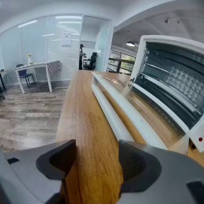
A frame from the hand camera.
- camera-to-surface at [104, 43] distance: 225.7 cm.
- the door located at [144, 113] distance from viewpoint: 20.9 cm.
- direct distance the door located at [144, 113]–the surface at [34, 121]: 143.2 cm.
